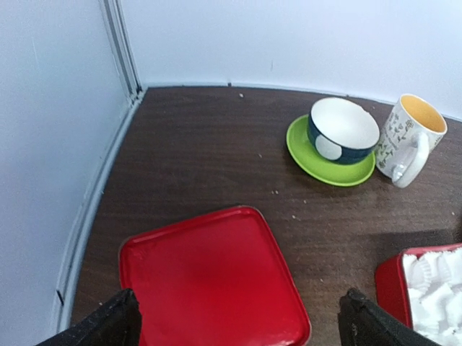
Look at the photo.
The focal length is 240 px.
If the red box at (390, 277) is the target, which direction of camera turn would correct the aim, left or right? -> right
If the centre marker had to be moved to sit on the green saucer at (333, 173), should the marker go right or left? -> right
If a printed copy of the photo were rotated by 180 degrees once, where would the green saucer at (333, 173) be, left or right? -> left
